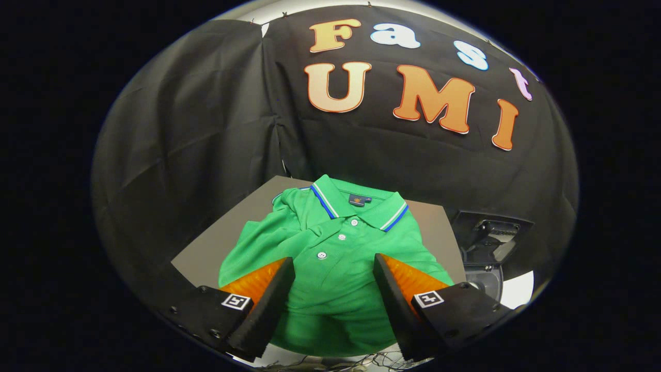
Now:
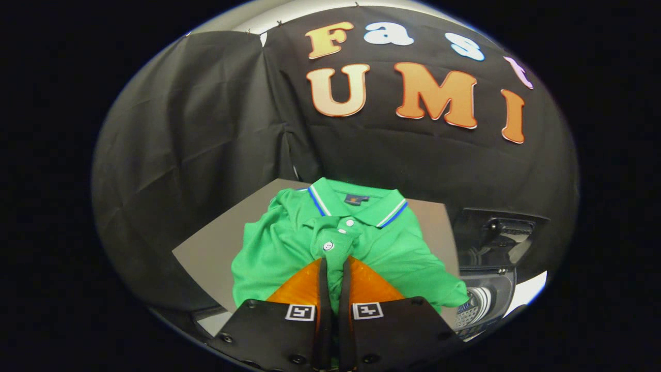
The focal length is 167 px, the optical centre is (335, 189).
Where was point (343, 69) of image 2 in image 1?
[344, 65]
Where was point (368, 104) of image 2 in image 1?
[365, 102]
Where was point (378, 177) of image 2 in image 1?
[367, 175]
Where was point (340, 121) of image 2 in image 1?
[334, 117]
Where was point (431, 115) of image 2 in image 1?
[427, 118]
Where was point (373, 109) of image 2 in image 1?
[369, 108]
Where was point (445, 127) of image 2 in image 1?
[438, 130]
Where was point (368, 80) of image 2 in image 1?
[368, 79]
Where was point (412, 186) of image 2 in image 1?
[401, 185]
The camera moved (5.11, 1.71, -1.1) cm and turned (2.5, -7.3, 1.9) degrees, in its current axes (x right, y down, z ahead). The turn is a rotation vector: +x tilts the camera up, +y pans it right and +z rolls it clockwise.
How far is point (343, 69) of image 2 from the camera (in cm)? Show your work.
Same point in image 1: (344, 65)
Lens distortion: too large to triangulate
Depth ~ 56.9 cm
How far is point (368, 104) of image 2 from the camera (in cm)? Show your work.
Same point in image 1: (365, 102)
Lens distortion: too large to triangulate
Depth ~ 65.5 cm
